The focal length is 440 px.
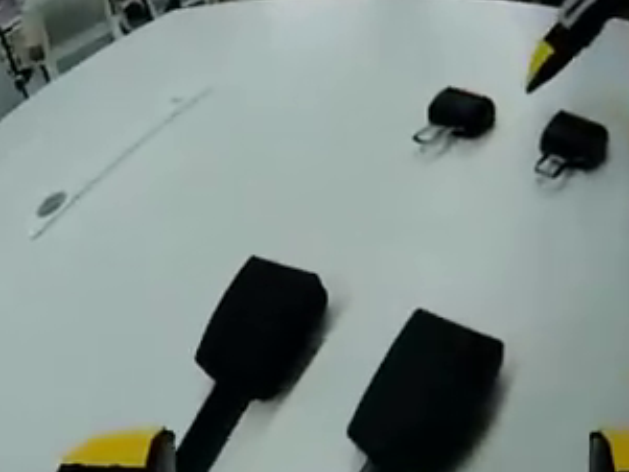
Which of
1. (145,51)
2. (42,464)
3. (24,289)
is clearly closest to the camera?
(42,464)

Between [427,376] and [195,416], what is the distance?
12.7 cm

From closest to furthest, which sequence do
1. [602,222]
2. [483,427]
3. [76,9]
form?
[483,427] → [602,222] → [76,9]

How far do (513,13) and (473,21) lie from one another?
0.081 meters

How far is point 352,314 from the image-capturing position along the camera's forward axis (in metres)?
0.251

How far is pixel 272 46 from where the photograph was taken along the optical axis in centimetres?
61.6

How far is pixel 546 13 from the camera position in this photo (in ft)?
1.830

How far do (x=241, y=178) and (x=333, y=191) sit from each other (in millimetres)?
88

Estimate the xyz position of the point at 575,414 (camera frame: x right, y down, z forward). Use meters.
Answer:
(0.123, 0.088, 0.174)

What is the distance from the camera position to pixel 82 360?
10.56 inches

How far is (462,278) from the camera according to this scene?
25.1cm

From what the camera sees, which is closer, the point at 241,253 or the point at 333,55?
the point at 241,253

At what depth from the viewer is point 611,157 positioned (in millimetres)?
296

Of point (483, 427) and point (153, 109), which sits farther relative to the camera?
point (153, 109)

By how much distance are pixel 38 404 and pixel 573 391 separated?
0.328 metres

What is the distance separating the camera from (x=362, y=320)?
0.246 metres

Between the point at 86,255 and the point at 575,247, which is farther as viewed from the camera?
the point at 86,255

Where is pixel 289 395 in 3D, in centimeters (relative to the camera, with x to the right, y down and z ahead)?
(-1.5, 8.4, 22.2)

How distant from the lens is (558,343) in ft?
0.668

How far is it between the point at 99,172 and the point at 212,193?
0.592 ft

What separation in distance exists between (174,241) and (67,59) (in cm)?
226.5

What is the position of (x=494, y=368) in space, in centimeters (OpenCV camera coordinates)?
(7.9, 6.0, 18.0)

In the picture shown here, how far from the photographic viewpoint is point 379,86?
450mm
